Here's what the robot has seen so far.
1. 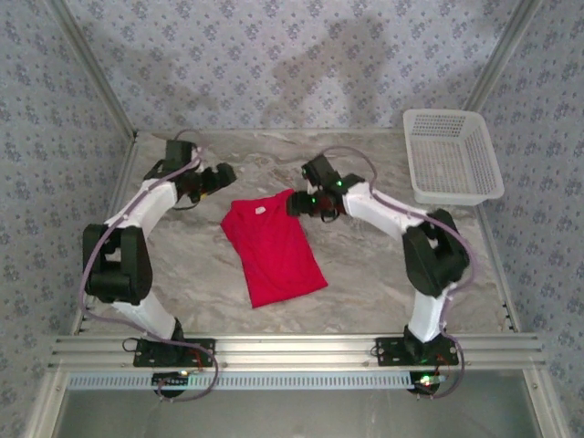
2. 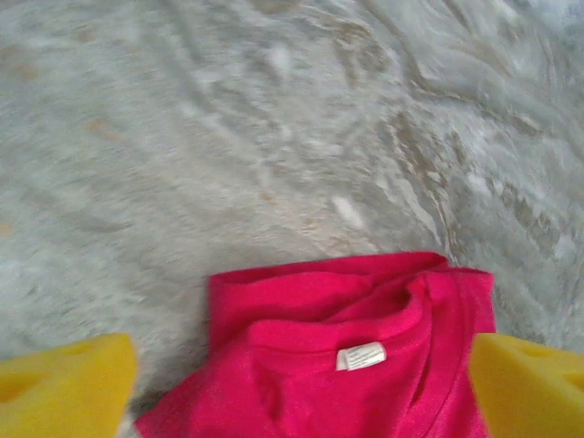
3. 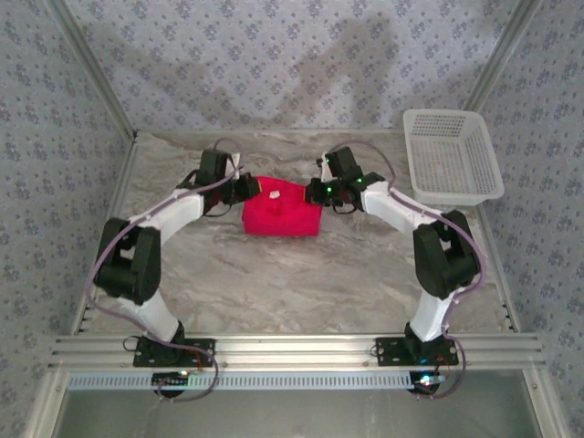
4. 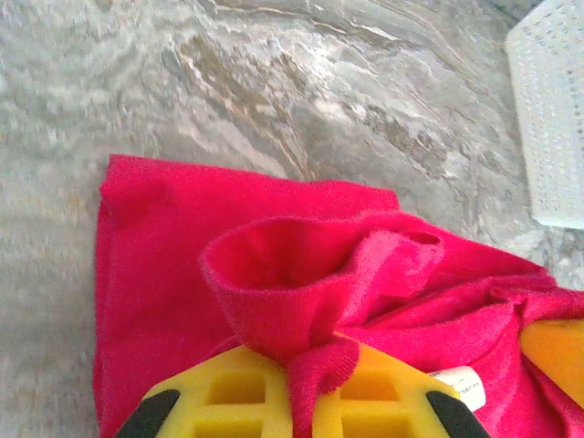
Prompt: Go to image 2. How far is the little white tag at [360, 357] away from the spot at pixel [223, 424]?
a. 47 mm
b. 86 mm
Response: b

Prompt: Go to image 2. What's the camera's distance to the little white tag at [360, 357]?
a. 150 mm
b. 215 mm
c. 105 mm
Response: b

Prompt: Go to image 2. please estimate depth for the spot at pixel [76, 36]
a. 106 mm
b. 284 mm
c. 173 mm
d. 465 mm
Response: c

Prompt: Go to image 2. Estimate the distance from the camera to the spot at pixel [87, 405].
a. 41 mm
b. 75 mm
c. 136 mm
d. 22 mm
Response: b

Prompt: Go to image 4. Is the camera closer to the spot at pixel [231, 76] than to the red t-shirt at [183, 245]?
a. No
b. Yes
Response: a

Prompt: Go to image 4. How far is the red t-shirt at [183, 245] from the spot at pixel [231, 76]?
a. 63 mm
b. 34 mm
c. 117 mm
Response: c

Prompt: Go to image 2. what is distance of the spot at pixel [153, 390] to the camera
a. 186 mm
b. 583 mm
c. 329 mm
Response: a

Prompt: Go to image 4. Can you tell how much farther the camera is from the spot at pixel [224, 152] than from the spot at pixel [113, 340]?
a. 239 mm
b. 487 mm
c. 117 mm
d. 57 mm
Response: d

